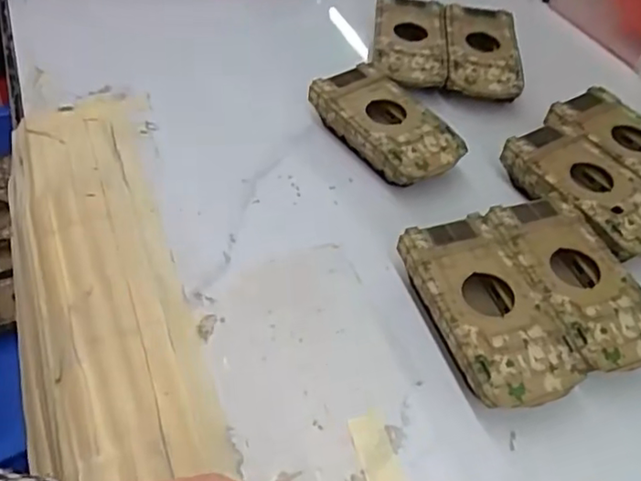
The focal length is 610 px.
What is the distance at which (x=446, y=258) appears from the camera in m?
0.292

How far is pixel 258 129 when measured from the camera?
729 mm

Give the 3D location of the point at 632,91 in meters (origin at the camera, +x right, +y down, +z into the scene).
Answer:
(0.227, -0.108, 0.444)

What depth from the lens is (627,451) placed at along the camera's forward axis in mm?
262

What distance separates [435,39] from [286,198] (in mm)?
168

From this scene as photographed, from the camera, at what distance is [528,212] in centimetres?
31.7

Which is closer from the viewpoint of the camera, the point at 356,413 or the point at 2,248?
the point at 356,413

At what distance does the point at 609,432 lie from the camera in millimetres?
265

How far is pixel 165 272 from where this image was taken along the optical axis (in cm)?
30.0

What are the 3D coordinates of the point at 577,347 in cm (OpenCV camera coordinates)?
(11.3, 4.7, 26.9)

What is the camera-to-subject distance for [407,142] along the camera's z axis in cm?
34.6

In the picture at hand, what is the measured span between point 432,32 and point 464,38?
0.87 inches

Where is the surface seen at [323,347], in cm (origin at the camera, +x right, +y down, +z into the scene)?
(0.1, 5.0, 28.3)

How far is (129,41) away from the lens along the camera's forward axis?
603mm

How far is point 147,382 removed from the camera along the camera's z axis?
26.0cm

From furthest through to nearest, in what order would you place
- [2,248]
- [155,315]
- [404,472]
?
[2,248], [155,315], [404,472]

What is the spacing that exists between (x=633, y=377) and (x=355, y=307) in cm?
13.2

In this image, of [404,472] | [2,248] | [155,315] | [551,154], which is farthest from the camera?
[2,248]

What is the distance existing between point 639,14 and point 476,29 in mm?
148

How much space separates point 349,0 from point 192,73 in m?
0.193

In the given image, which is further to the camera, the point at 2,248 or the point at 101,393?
the point at 2,248
